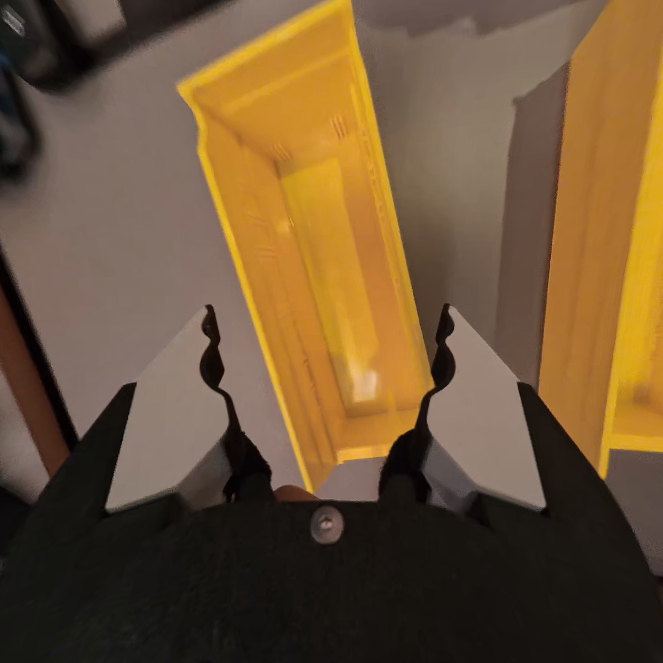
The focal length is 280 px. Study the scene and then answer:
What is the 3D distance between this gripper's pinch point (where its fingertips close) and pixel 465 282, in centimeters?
15.3

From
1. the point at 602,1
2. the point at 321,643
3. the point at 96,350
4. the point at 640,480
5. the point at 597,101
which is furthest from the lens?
the point at 96,350

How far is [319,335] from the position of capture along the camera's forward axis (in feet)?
0.89

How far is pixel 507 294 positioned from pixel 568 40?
18.0 centimetres

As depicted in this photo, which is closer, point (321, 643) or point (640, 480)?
point (321, 643)

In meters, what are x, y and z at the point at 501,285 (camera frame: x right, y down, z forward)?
(0.147, -0.040, 0.240)

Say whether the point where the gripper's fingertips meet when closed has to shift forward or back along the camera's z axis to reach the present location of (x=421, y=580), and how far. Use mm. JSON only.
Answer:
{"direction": "back", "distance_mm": 109}

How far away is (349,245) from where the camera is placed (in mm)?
259

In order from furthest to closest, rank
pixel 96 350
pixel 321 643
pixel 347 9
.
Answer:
pixel 96 350 → pixel 347 9 → pixel 321 643

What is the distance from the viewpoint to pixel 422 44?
0.706ft

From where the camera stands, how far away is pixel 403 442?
192mm

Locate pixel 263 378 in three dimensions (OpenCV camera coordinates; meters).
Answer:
(-0.075, 0.053, 0.311)

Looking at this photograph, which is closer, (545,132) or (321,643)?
(321,643)

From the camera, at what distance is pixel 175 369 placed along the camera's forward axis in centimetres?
9.0

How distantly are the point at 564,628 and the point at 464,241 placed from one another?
24.7 centimetres

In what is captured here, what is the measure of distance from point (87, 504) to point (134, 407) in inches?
1.00

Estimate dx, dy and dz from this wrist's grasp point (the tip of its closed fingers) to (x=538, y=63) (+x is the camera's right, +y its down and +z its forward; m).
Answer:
(0.151, -0.182, 0.050)

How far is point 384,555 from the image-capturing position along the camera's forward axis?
46mm

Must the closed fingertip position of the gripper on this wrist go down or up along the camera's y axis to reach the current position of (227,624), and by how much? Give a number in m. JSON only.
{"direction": "down", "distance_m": 0.056}

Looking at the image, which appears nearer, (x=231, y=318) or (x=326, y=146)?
(x=326, y=146)

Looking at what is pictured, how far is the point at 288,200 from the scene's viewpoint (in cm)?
26.2

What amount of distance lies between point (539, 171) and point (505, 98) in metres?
0.06

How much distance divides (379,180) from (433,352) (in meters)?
0.16

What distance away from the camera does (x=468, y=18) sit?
0.21 metres

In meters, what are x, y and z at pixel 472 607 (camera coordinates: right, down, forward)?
(0.021, 0.041, 0.041)

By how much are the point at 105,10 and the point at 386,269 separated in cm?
35.8

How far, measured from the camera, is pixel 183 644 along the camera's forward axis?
38mm
